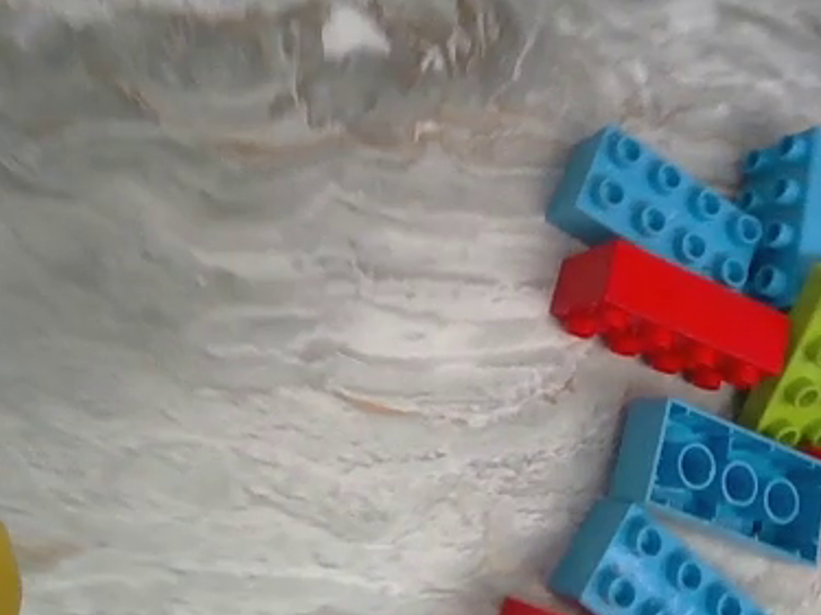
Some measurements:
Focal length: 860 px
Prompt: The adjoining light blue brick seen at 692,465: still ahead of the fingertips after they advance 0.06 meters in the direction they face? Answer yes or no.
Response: yes

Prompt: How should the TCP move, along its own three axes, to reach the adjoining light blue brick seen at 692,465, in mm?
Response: The fingertips will meet the adjoining light blue brick seen at 692,465 after a gripper-frame move of 80 millimeters to the right, 98 millimeters down and 134 millimeters forward.

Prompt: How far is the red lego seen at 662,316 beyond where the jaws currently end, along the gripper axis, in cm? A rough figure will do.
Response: To be level with the red lego seen at 662,316, the gripper must still advance 14 centimeters.

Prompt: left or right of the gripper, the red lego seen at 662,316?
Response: To bring the tool in line with the red lego seen at 662,316, nudge it right.

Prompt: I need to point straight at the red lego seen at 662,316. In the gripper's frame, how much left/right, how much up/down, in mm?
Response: The alignment correction needed for the red lego seen at 662,316 in the gripper's frame is 68 millimeters to the right and 53 millimeters down.

